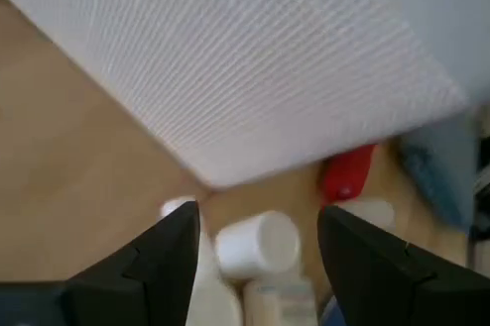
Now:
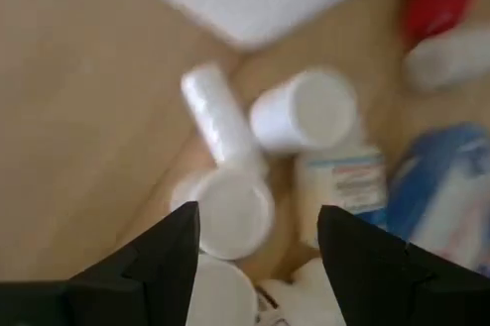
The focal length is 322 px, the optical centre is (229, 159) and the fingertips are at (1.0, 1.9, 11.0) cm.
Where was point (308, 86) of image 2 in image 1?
[271, 223]
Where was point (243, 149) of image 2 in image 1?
[208, 270]
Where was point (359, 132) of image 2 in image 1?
[299, 265]
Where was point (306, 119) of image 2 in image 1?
[268, 248]
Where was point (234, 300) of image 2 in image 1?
out of view
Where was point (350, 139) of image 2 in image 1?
[295, 268]
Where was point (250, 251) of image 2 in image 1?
out of view
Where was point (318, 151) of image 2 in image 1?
[271, 275]
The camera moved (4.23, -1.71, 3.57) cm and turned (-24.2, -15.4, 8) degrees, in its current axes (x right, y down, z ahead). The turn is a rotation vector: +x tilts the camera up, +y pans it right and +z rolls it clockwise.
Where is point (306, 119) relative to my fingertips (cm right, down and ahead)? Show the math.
In image 1: (268, 248)
Lens distortion: small
Corrected for the turn = (268, 248) rotated by (24.2, 15.4, -8) degrees = (363, 97)
Shift in x = 363 − 306 = 57 px
Pixels from centre = 363 − 229 = 134 px
Depth = (focal length × move right − pixels from centre × move ahead) ÷ shift = (322 × 4.23 − 134 × 3.57) ÷ 57 = (1362.06 − 478.38) ÷ 57 = 883.68 ÷ 57 = 15.5 cm
Right of the camera = (x − centre x) × depth ÷ focal length = (306 − 229) × 15.5 ÷ 322 = 3.7 cm
Down from the camera = (y − centre y) × depth ÷ focal length = (119 − 159) × 15.5 ÷ 322 = -1.9 cm
From the fingertips = (right, down, depth) − fingertips = (3.7, -1.9, 15.5) − (1.0, 1.9, 11.0) = (2.7, -3.8, 4.5) cm
Between the fingers? no
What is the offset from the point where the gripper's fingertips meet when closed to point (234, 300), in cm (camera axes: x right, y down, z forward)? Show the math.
In image 1: out of view, so can't triangulate
Depth by eye ≈ 14.3 cm
Right of the camera = (x − centre x) × depth ÷ focal length = (234 − 229) × 14.3 ÷ 322 = 0.2 cm
Down from the camera = (y − centre y) × depth ÷ focal length = (300 − 159) × 14.3 ÷ 322 = 6.3 cm
From the fingertips = (right, down, depth) − fingertips = (0.2, 6.3, 14.3) − (1.0, 1.9, 11.0) = (-0.8, 4.4, 3.3) cm
Between the fingers? no
